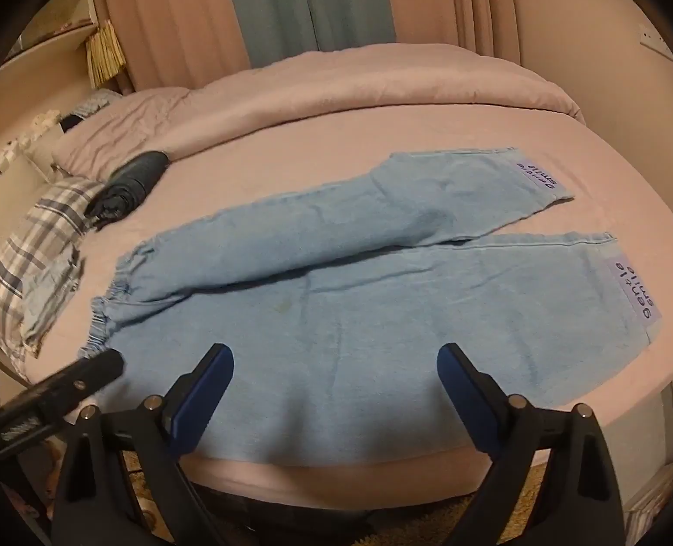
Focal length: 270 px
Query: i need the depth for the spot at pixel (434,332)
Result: 19.0 centimeters.
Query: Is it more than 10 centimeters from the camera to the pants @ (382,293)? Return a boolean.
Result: True
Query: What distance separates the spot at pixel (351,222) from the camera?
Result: 25.8 centimeters.
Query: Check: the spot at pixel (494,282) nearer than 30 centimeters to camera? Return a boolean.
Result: True
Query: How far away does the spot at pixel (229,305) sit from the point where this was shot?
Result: 24.3 centimeters.
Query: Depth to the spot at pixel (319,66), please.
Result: 74.1 centimeters.
